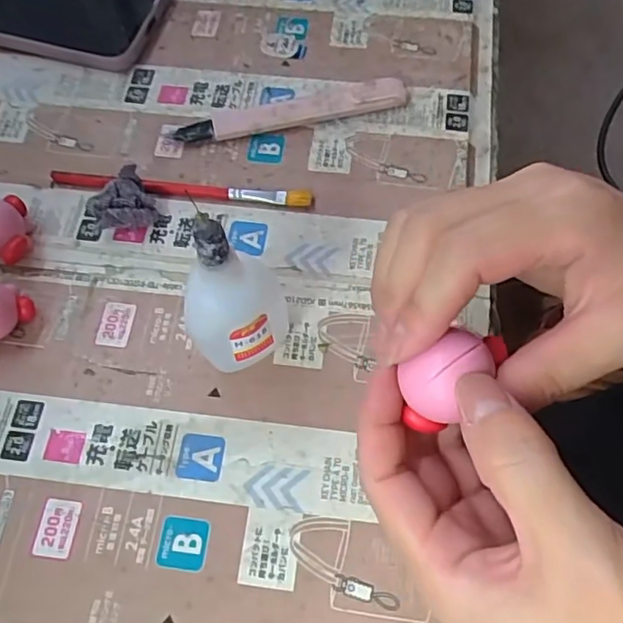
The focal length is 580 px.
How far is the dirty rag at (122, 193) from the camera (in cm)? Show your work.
Opposite edges: (85, 215), (143, 184)
Actual span across the line of sight ~ 3.5 cm
Apparent span = sqrt((143 - 85)**2 + (215 - 184)**2) = 66 px
Distance from the camera = focal length * actual span / apparent span = 580 * 3.5 / 66 = 30.8 cm
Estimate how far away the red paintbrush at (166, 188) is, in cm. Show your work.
Opposite edges: (51, 179), (313, 199)
Actual span across the line of sight ~ 14.6 cm
Apparent span = sqrt((313 - 51)**2 + (199 - 179)**2) = 263 px
Distance from the camera = focal length * actual span / apparent span = 580 * 14.6 / 263 = 32.2 cm
